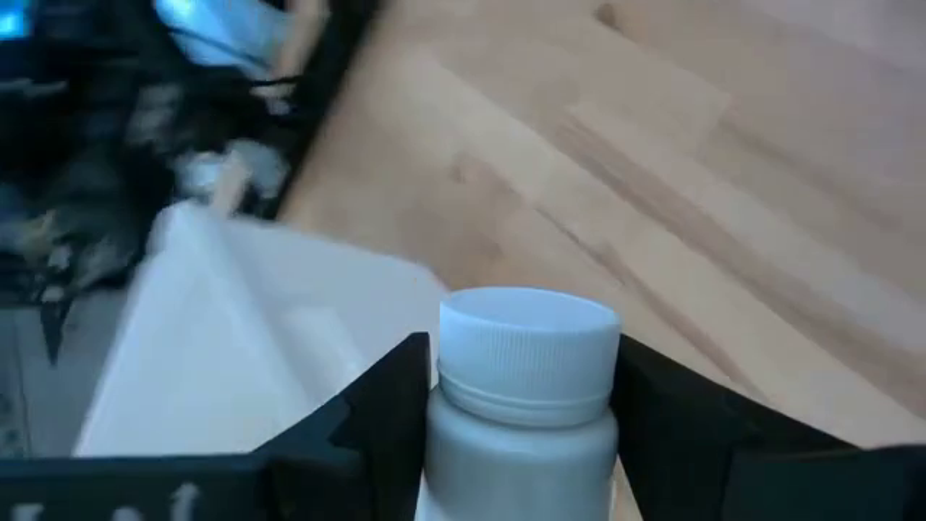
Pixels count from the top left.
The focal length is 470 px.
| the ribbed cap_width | 3.1 cm |
